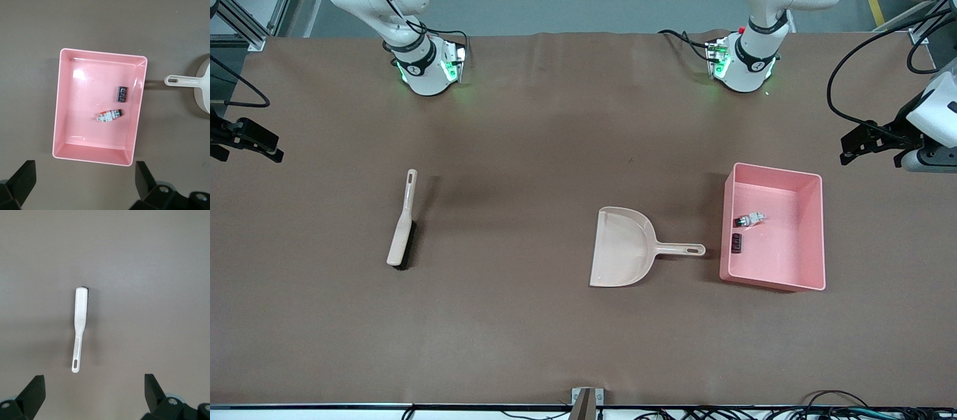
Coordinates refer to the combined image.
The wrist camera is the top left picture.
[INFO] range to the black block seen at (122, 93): 56 cm
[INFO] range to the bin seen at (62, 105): 53 cm
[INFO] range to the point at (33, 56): 56 cm
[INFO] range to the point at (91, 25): 55 cm
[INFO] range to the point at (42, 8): 54 cm
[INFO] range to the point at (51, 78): 57 cm
